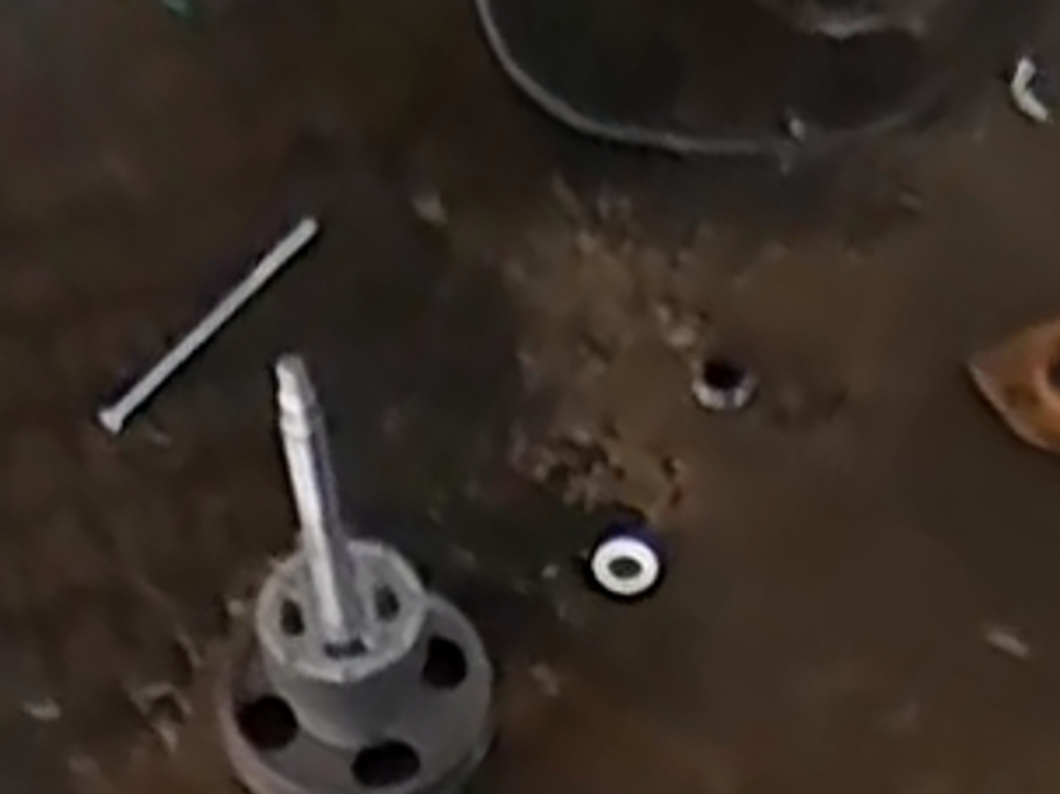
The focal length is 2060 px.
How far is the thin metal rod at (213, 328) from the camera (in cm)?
79.4
